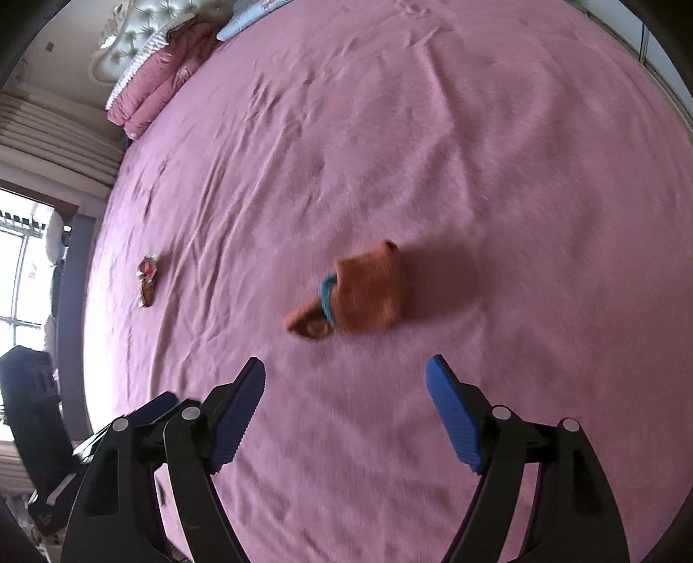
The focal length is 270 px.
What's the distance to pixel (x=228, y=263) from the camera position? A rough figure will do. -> 0.27 metres
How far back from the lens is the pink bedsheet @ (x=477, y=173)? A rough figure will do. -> 0.16 metres
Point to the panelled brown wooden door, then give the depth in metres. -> can't see any panelled brown wooden door
